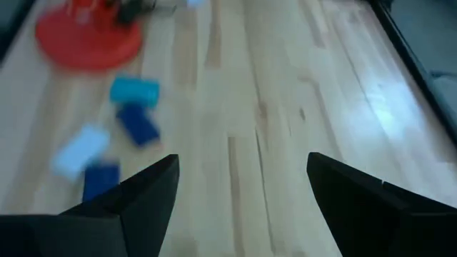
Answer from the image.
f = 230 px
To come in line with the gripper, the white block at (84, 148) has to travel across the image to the right.
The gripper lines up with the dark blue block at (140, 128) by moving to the left.
